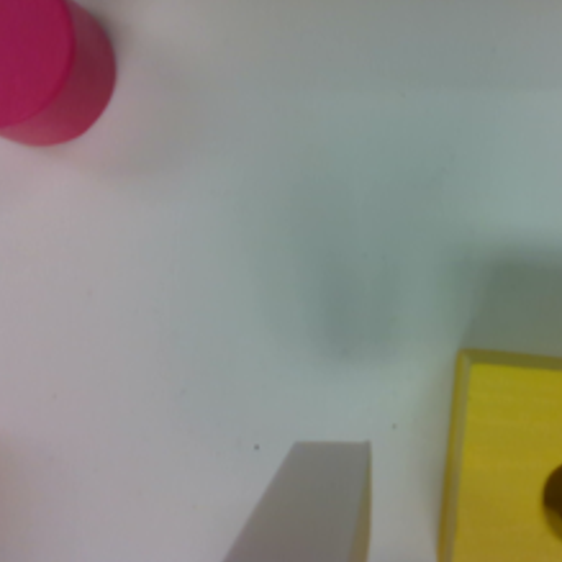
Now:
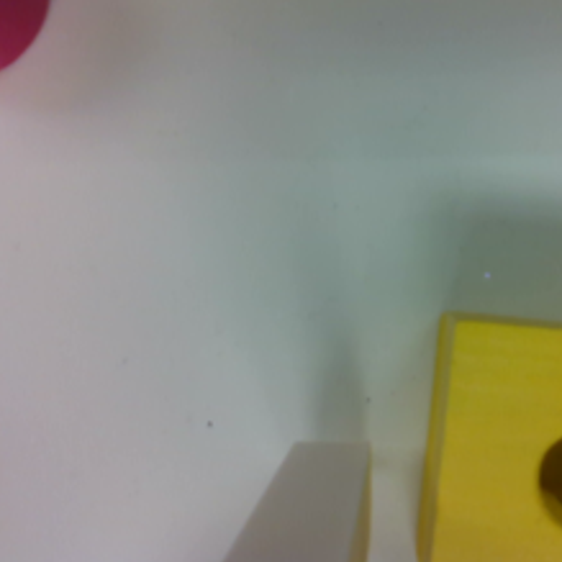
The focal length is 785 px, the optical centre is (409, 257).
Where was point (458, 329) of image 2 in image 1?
[472, 370]
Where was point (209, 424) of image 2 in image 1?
[254, 447]
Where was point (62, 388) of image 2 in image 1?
[127, 415]
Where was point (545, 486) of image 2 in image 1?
[548, 505]
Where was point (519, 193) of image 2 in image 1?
[526, 244]
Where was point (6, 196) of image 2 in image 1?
[78, 247]
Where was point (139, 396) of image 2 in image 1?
[194, 422]
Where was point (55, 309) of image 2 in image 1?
[121, 346]
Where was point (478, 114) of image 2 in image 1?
[490, 174]
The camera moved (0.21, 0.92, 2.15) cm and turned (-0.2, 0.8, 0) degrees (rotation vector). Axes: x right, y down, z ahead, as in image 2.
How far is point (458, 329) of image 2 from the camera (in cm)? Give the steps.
Same point in image 1: (472, 370)
Lens distortion: small
Corrected for the turn = (472, 370) rotated by (0.2, -0.8, 0) degrees = (461, 367)
Shift in y = 367 − 329 = 38 px
Pixels from centre = 367 − 257 = 110 px
Depth = (focal length × move down − pixels from centre × move ahead) / shift = (785 × 0.92 − 110 × 2.15) / 38 = (722.2 − 236.5) / 38 = 485.7 / 38 = 12.8 cm
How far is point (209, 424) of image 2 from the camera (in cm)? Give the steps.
Same point in image 1: (254, 447)
Lens distortion: small
Corrected for the turn = (254, 447) rotated by (0.2, -0.8, 0) degrees = (243, 445)
Shift in x = 243 − 209 = 34 px
Pixels from centre = 243 − 409 = -166 px
Depth = (focal length × move right − pixels from centre × move ahead) / shift = (785 × 0.21 − (-166) × 2.15) / 34 = (164.85 − (-356.9)) / 34 = 521.75 / 34 = 15.3 cm
